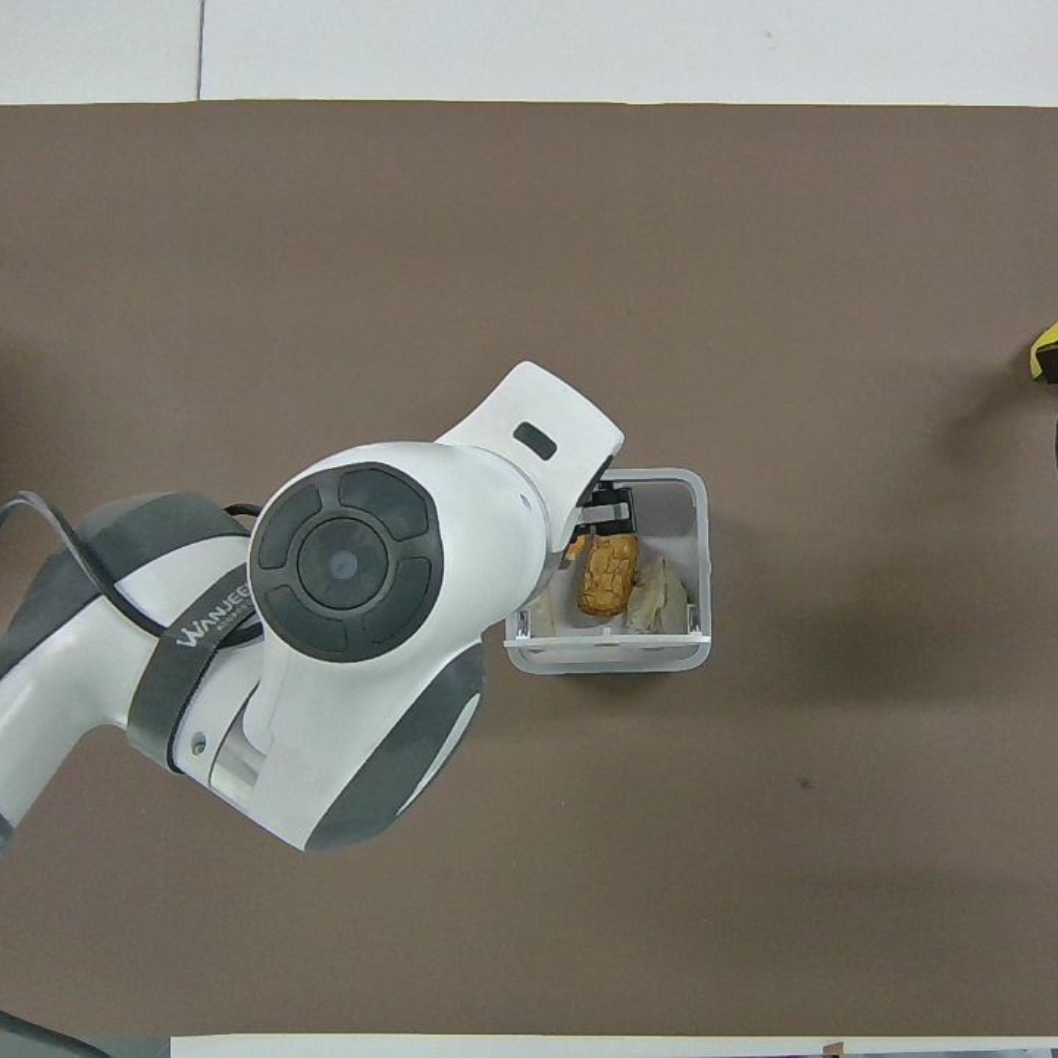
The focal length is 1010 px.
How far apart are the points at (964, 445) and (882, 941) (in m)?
0.418
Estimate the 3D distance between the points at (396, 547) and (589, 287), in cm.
57.9
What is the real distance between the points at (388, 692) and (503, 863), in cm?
49.8
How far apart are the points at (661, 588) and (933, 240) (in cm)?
39.4
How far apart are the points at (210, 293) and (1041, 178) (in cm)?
73.6
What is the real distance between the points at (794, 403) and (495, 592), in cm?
53.6
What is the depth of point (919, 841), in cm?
83.1
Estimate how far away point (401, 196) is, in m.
0.890
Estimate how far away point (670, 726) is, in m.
0.840
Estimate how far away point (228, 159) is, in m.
0.891
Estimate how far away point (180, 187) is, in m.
0.886
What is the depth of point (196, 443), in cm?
85.8
